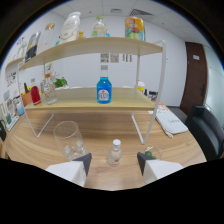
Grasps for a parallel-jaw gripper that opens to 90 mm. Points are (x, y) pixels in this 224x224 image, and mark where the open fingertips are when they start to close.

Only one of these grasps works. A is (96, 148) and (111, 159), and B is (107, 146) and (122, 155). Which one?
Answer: B

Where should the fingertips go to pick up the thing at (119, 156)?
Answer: [[104, 153], [127, 147]]

